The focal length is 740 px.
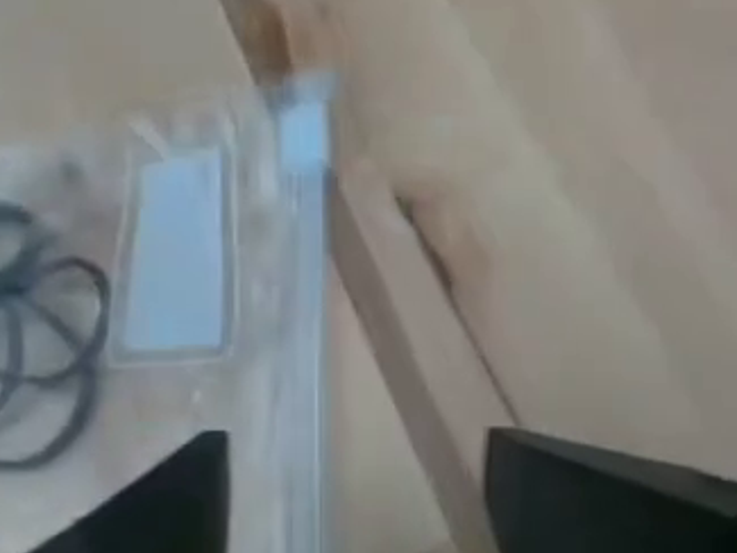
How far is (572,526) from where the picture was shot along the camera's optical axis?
8.6 cm

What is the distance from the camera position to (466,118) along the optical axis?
150 millimetres

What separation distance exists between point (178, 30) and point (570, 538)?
5.81 inches

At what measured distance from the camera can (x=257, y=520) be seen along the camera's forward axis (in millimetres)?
133

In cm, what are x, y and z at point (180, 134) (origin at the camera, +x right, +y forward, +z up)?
(-4.4, 16.8, 3.3)

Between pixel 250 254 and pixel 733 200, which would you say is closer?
pixel 733 200

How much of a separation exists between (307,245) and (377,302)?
2.0 cm

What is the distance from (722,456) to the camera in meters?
0.12

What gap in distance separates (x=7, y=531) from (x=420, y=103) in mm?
125

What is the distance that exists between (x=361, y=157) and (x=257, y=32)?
0.04m

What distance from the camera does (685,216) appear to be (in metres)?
0.13

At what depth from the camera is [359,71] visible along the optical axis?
160 millimetres

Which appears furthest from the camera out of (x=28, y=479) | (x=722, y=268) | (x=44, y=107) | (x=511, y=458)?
(x=44, y=107)

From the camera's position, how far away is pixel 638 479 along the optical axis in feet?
0.25

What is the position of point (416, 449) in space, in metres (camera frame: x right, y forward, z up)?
(0.008, 0.130, -0.031)

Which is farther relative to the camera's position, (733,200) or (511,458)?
(733,200)

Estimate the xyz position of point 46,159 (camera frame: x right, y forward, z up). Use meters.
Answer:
(-0.080, 0.177, 0.029)

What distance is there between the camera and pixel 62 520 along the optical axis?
0.14 metres

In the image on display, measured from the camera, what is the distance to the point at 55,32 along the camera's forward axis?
0.19m

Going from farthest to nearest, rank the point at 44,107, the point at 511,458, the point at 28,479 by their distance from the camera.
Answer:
the point at 44,107 → the point at 28,479 → the point at 511,458

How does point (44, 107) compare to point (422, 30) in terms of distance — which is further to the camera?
point (44, 107)

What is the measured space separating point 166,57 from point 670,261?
12.1 centimetres

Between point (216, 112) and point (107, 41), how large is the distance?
4.2 centimetres
